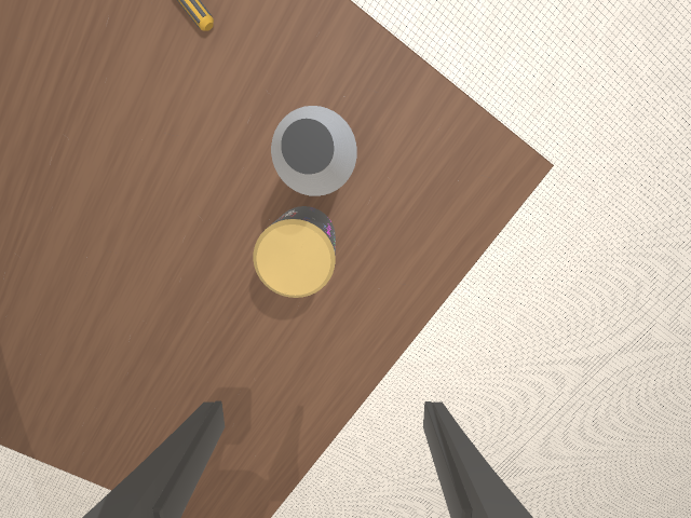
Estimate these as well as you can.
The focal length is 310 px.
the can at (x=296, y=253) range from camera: 276 millimeters.
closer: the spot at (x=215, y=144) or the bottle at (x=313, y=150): The bottle at (x=313, y=150).
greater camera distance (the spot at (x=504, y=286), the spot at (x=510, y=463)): The spot at (x=510, y=463).
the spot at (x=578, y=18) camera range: 1113 millimeters.
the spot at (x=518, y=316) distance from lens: 1432 millimeters.
